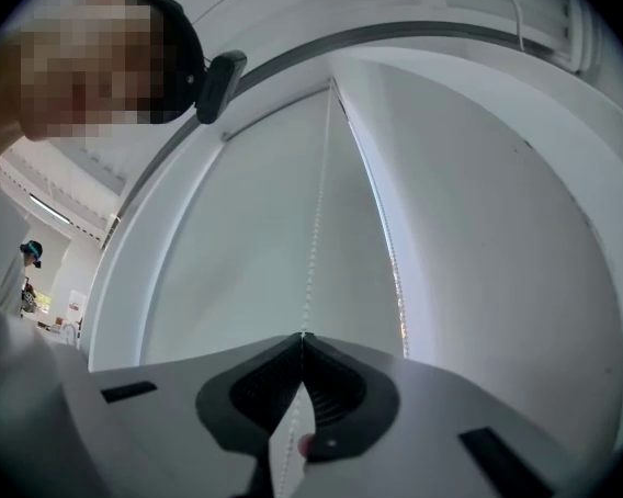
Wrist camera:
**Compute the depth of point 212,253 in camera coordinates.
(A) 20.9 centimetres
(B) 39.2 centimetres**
(B) 39.2 centimetres

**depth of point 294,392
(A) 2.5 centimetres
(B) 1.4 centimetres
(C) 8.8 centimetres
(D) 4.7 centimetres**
(C) 8.8 centimetres

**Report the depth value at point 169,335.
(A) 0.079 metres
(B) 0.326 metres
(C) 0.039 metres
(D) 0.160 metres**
(B) 0.326 metres

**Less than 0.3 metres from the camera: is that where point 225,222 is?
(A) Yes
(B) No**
(B) No

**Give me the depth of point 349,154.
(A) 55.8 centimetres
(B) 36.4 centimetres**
(B) 36.4 centimetres

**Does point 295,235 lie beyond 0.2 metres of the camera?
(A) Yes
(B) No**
(A) Yes

